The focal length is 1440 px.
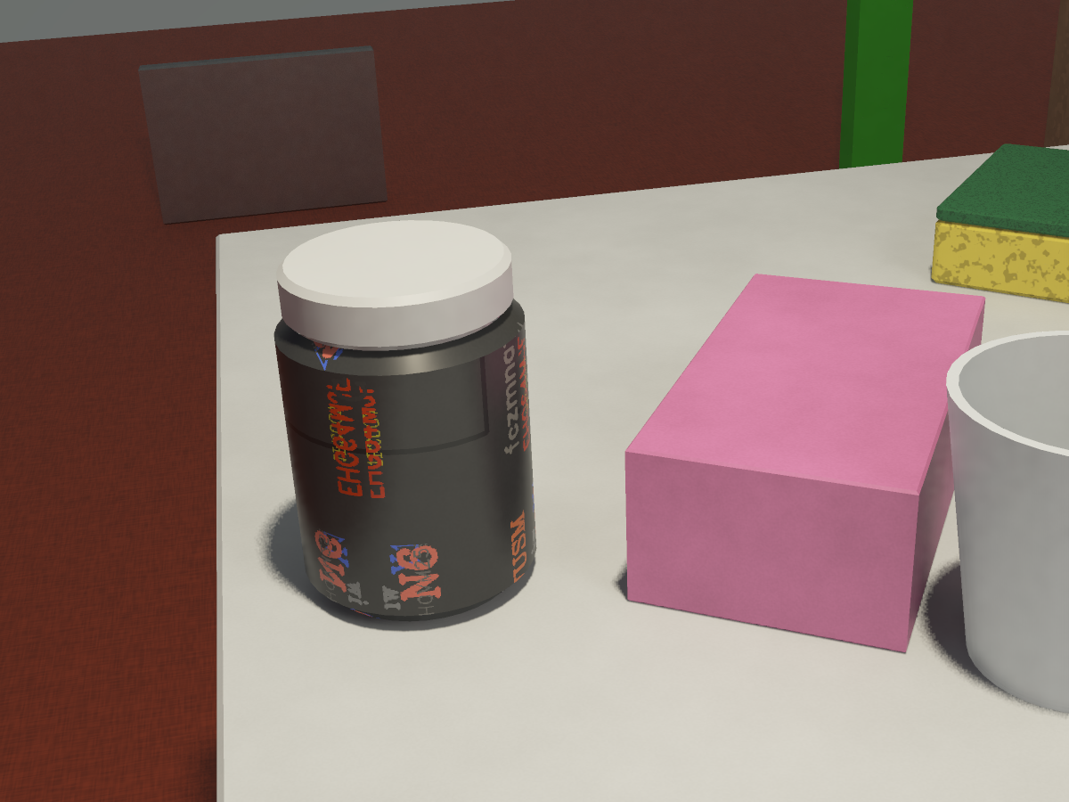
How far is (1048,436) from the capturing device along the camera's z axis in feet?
1.29

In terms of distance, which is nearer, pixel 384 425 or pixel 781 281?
pixel 384 425

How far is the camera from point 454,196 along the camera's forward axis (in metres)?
2.86

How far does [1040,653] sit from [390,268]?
195 mm

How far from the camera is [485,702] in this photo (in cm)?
37.9

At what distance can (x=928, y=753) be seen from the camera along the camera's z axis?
1.160ft

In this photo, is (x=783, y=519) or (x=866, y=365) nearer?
(x=783, y=519)

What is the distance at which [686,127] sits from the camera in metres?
3.23

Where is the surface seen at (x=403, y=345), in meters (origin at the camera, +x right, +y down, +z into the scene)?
(-0.034, -0.014, 0.374)

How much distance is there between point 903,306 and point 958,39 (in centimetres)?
371.1

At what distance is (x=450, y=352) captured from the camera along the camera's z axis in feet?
1.24

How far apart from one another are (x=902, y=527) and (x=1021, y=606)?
0.117 ft

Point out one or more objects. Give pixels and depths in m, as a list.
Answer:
- box (803, 461): 0.386 m

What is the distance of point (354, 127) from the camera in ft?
9.07

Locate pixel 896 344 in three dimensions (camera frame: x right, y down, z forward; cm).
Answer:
(11.4, -1.8, 45.2)

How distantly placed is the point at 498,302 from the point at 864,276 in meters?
0.30

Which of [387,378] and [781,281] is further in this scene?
[781,281]

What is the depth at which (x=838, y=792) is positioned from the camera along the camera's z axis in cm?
34.2
